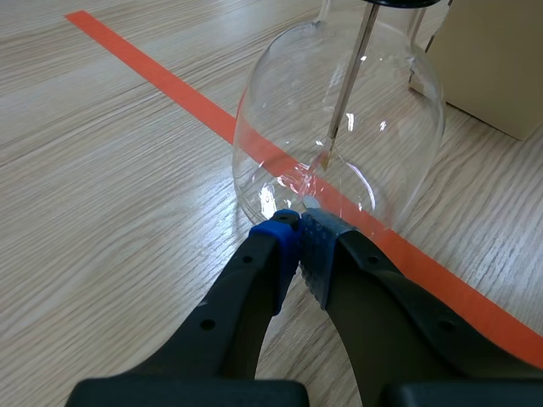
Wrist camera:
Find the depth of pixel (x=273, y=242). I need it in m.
0.103 metres
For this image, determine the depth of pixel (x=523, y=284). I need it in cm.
17.6 centimetres
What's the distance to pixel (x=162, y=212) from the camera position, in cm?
18.4 centimetres
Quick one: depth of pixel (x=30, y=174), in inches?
7.6 inches
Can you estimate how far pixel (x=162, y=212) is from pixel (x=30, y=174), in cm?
8.4 centimetres
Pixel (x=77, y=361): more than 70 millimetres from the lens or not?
yes
